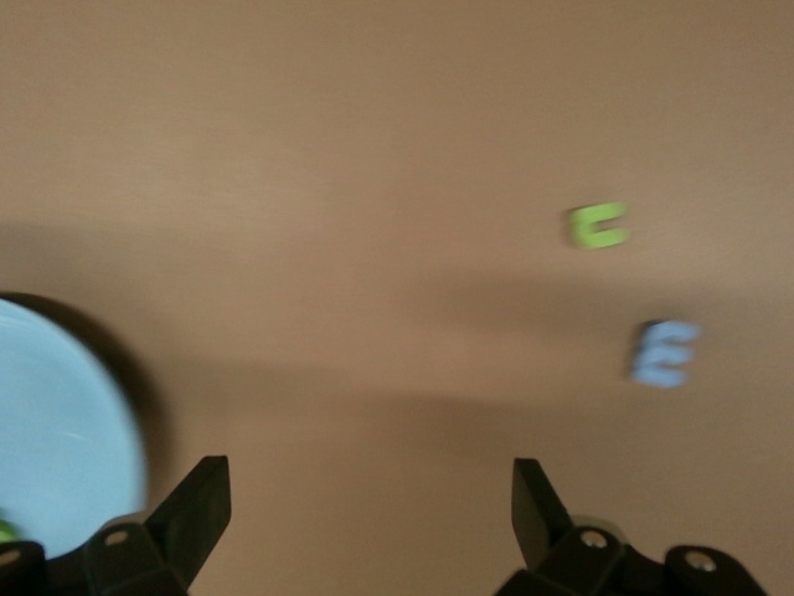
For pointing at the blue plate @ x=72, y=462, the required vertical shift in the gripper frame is down.
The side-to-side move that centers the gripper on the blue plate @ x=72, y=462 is 187 mm left.
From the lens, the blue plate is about 286 mm away.
